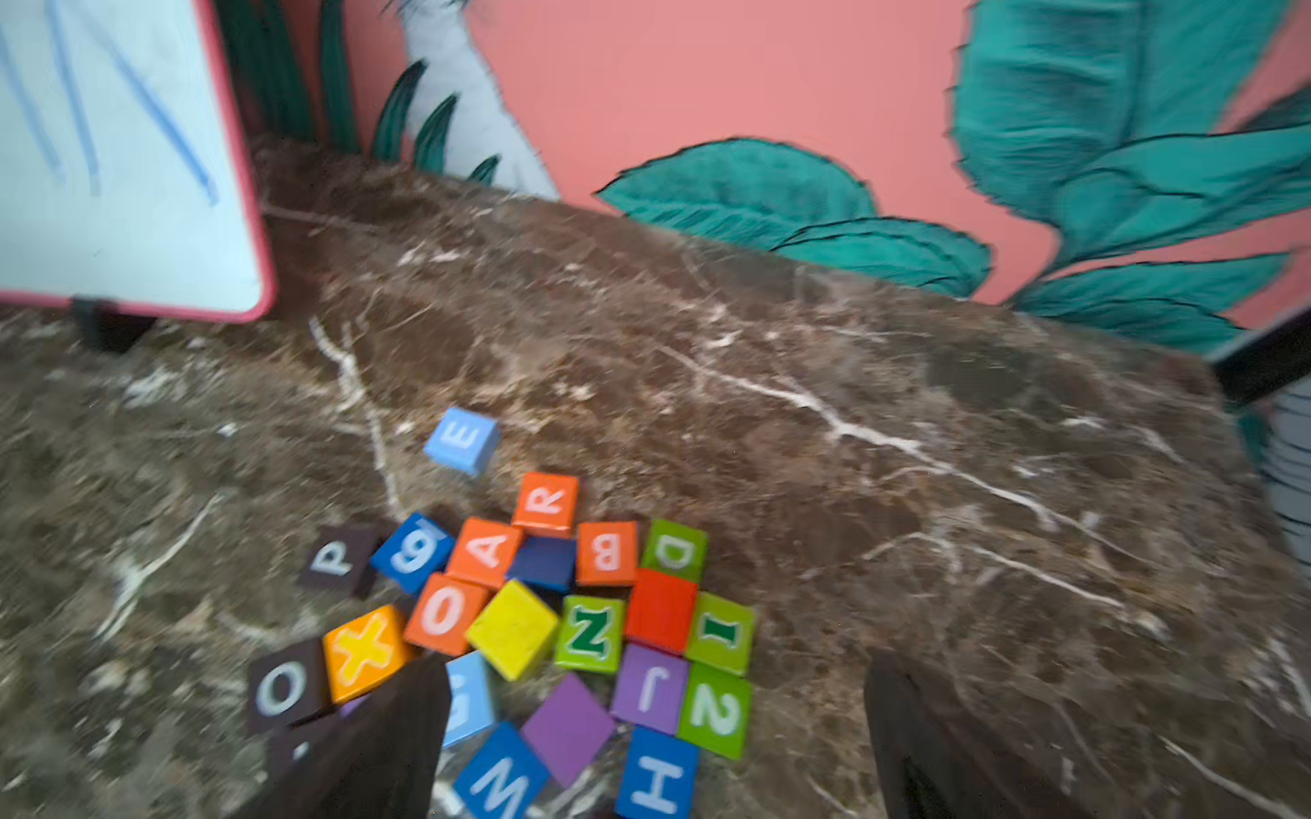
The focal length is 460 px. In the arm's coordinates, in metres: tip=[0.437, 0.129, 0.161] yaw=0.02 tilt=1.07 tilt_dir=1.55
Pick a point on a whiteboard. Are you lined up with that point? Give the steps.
Whiteboard: pixel (130, 214)
Where the gripper would land if lowered straight down: (626, 725)
Gap right in the picture ≈ -0.297 m
Gap up in the picture ≈ 0.228 m
Picture right, in the arm's axes = (cos(yaw), sin(yaw)) = (cos(0.02), sin(0.02)) = (1.000, 0.020)
Picture up, in the arm's axes = (-sin(yaw), cos(yaw)) = (-0.020, 1.000)
Move = gap right × picture right + gap up × picture up = -0.297 × (1.000, 0.020) + 0.228 × (-0.020, 1.000) = (-0.302, 0.222) m
Goal = tip + move = (0.437, 0.129) + (-0.302, 0.222) = (0.135, 0.351) m
Distance to move = √((-0.302)² + 0.222²) = 0.375 m
Lined up (within 0.02 m)? 0.375 ≥ 0.02, so no
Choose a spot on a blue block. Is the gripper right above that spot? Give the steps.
Blue block: pixel (466, 436)
Where the gripper would land if lowered straight down: (626, 725)
Gap right in the picture ≈ -0.097 m
Gap up in the picture ≈ 0.132 m
Picture right, in the arm's axes = (cos(yaw), sin(yaw)) = (cos(0.02), sin(0.02)) = (1.000, 0.020)
Picture up, in the arm's axes = (-sin(yaw), cos(yaw)) = (-0.020, 1.000)
Move = gap right × picture right + gap up × picture up = -0.097 × (1.000, 0.020) + 0.132 × (-0.020, 1.000) = (-0.100, 0.130) m
Goal = tip + move = (0.437, 0.129) + (-0.100, 0.130) = (0.337, 0.259) m
Distance to move = √((-0.100)² + 0.130²) = 0.164 m
Lined up (within 0.02 m)? 0.164 ≥ 0.02, so no
